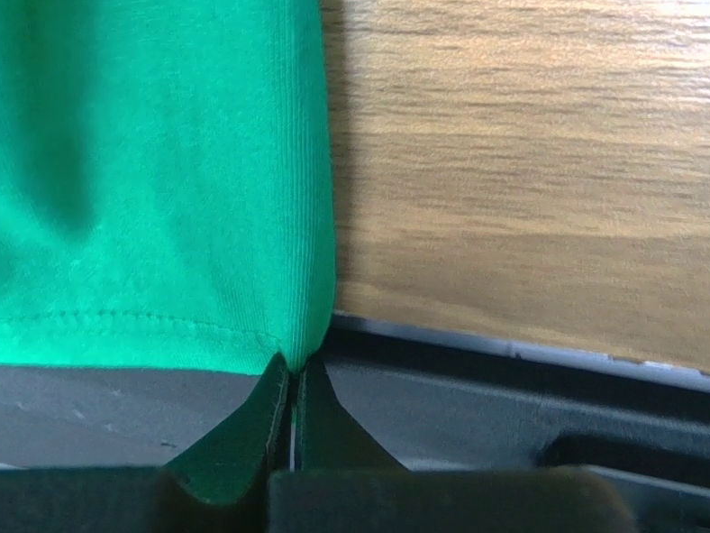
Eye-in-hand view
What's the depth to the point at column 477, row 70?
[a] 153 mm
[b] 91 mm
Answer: b
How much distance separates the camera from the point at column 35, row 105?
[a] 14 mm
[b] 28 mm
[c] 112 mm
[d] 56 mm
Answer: c
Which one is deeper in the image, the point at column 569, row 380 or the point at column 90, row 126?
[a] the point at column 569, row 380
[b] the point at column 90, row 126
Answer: a
